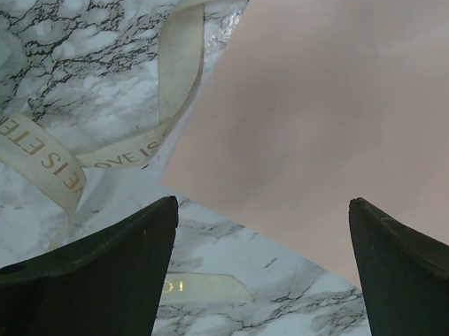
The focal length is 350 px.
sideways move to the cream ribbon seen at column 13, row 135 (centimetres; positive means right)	-15.8
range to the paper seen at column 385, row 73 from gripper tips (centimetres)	10.6
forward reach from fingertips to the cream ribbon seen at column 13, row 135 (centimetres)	6.9
